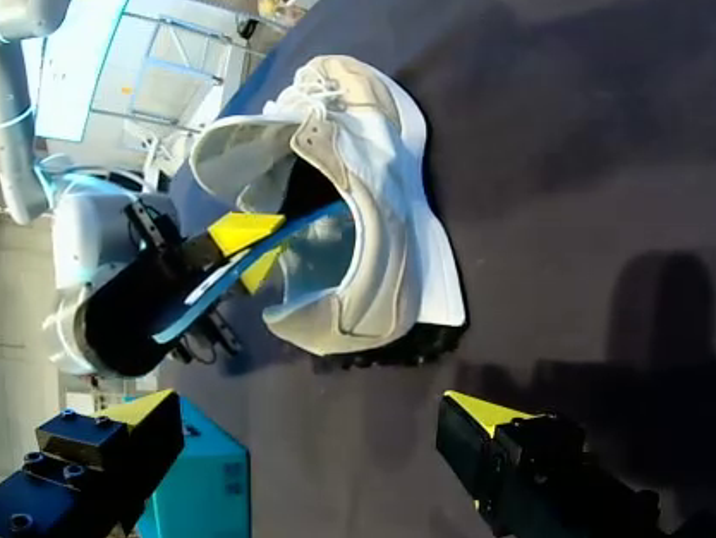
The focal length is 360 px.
- Say which is more distant from the camera: the surface at 254,157 or the surface at 76,289.
- It would be the surface at 76,289.
- Say which is more distant from the camera: the surface at 524,16 or the surface at 591,126.
- It would be the surface at 524,16.
- Say which is more distant from the camera: the surface at 71,504 or the surface at 603,162.
- It would be the surface at 603,162.
- Estimate the camera's range to the surface at 543,220. I need it in centimeters.
- Around 19.9 centimeters.
- what's the real distance the surface at 591,126 to the surface at 603,162
I need it in centimeters.
- approx 2.4 centimeters
